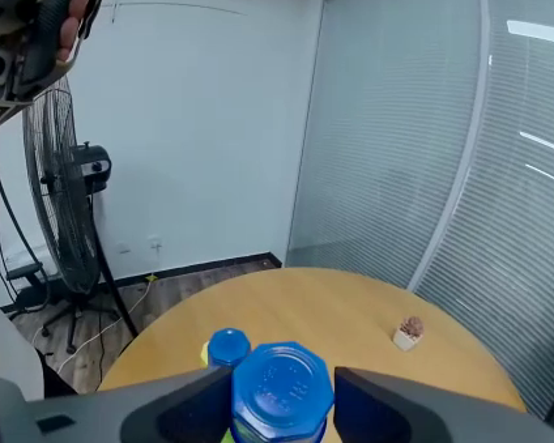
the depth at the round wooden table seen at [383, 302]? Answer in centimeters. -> approximately 52.8 centimeters
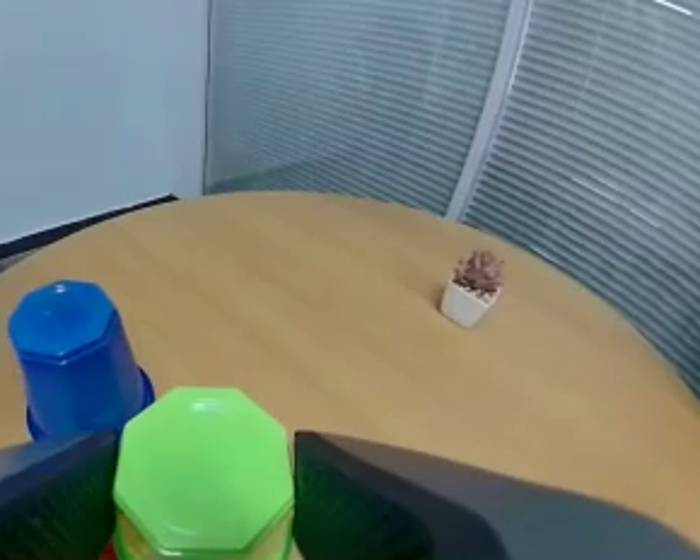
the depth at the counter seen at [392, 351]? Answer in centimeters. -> approximately 40.0 centimeters
